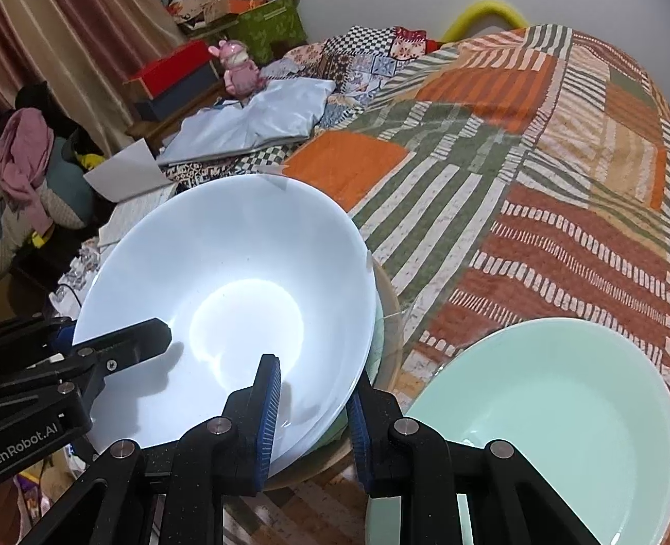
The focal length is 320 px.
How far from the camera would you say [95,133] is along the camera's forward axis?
1.043m

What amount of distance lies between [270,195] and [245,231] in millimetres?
24

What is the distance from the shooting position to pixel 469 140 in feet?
0.967

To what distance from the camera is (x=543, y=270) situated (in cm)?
18.6

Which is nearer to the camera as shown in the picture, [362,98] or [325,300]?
[325,300]

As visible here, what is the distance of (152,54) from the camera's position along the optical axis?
3.609 feet

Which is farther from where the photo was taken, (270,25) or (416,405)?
(270,25)

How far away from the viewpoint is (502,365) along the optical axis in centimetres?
14.2

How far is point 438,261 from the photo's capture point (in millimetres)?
212

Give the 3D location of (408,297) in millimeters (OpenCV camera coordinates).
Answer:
(47, 16, 200)

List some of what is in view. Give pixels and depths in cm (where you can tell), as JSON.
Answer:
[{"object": "mint green plate", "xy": [553, 420], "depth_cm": 12.5}, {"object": "curtain", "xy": [9, 49]}]

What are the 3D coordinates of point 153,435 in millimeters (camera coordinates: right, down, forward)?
(-83, 75, 116)

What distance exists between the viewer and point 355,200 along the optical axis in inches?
10.46

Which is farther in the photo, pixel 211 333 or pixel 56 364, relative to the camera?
pixel 211 333

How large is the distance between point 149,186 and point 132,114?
0.975 m

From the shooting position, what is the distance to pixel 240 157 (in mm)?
608

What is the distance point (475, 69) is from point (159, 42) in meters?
1.516

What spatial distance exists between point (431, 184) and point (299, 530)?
268 millimetres
